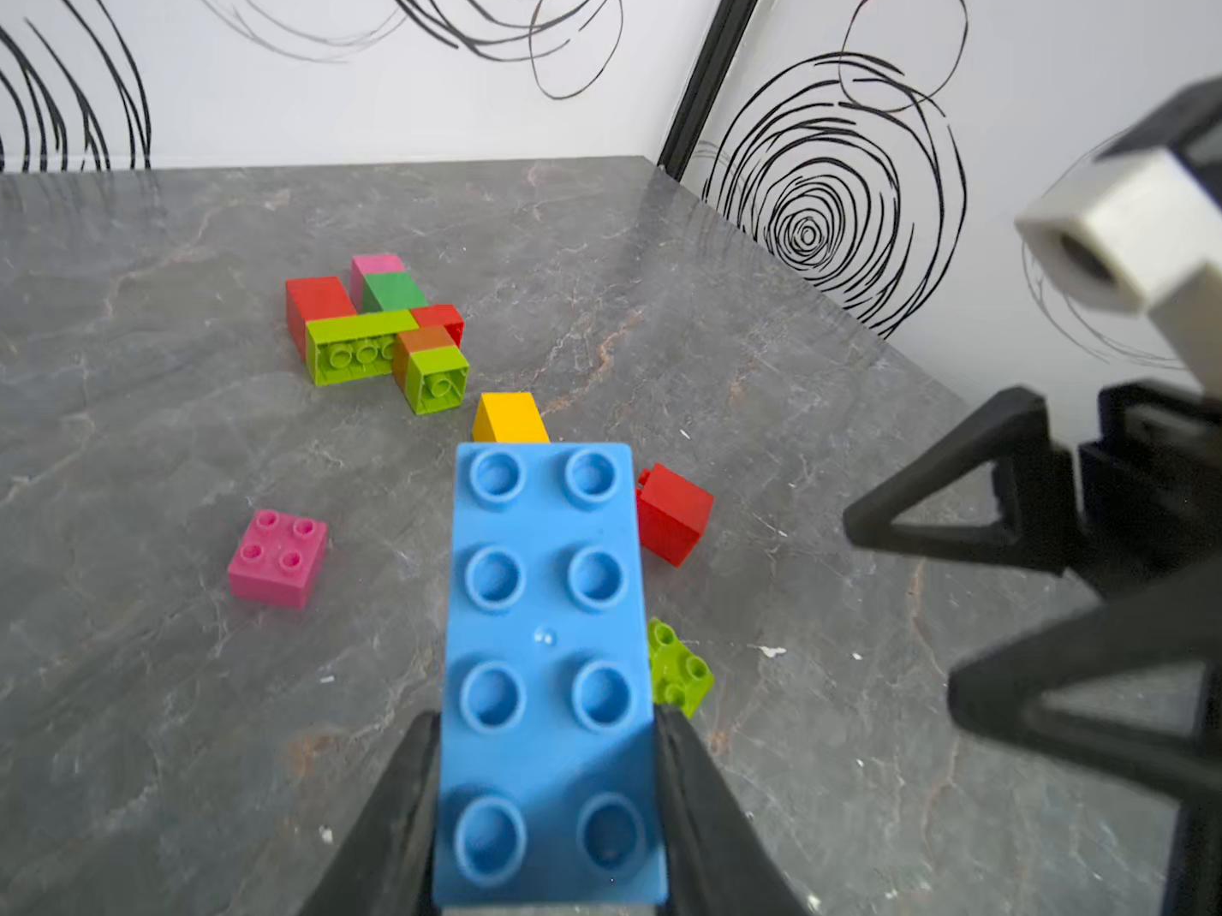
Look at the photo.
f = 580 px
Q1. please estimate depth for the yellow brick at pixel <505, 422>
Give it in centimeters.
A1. The estimated depth of the yellow brick at pixel <505, 422> from the camera is 32.7 cm.

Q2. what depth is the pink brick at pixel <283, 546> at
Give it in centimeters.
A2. The pink brick at pixel <283, 546> is at a depth of 25.6 cm.

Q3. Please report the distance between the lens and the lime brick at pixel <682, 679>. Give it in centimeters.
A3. The distance between the lens and the lime brick at pixel <682, 679> is 22.3 cm.

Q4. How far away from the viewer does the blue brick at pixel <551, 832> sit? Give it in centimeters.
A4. Looking through the camera, the blue brick at pixel <551, 832> is about 7.8 cm away.

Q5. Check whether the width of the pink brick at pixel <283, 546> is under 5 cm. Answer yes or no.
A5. Yes.

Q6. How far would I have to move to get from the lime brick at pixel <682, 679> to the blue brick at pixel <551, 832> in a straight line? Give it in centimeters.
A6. The vector from the lime brick at pixel <682, 679> to the blue brick at pixel <551, 832> has a length of 16.0 cm.

